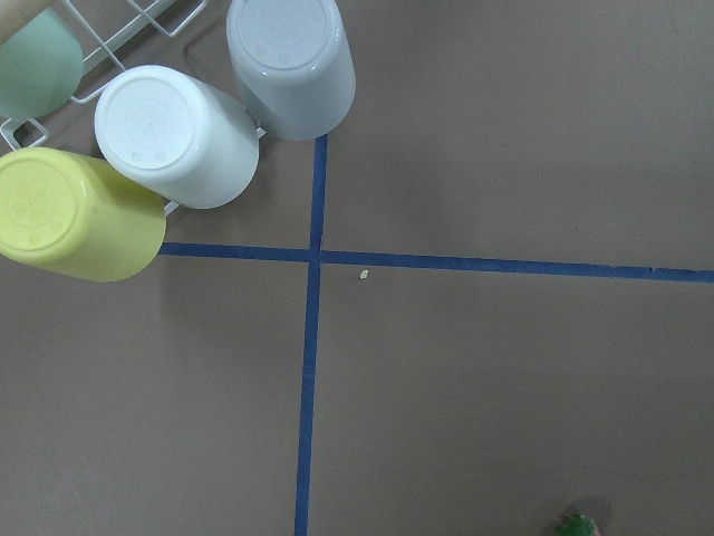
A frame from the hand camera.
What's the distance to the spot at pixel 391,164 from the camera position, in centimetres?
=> around 40.7 centimetres
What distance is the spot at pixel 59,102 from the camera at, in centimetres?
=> around 32.9 centimetres
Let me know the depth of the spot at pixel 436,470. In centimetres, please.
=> around 40.0 centimetres
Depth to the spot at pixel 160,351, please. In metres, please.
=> around 0.400 metres
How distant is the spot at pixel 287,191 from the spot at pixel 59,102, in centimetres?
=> around 16.1 centimetres
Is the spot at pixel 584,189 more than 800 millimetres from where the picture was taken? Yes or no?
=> no
